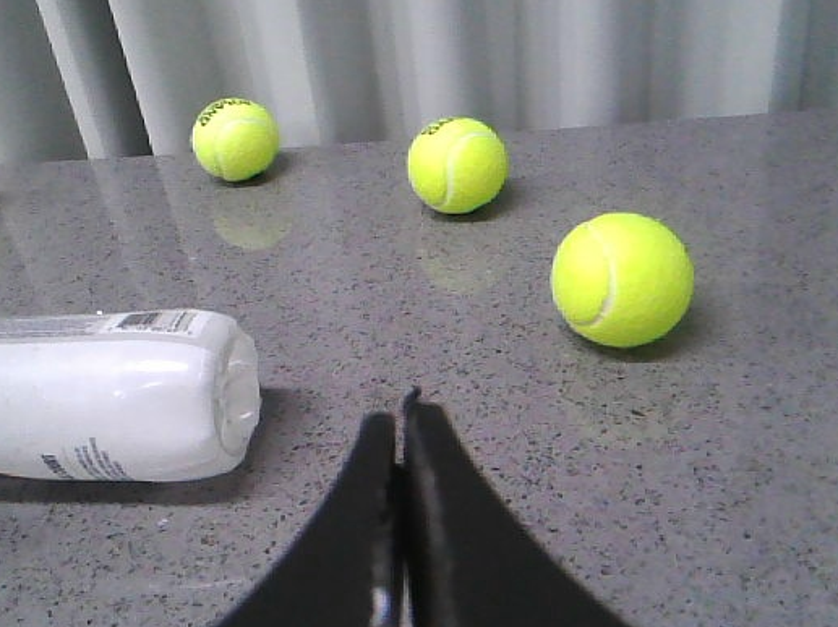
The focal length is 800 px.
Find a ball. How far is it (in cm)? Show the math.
Position in the image: (619, 272)
Edges: (551, 280), (692, 280)
Span in the image = 692 − 551 = 141 px
True span ≈ 6.5 cm
Distance from the camera = focal length × true span / span in the image = 800 × 6.5 / 141 = 36.9 cm
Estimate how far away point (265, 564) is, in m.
0.312
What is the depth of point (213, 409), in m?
0.317
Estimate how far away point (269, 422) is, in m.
0.385
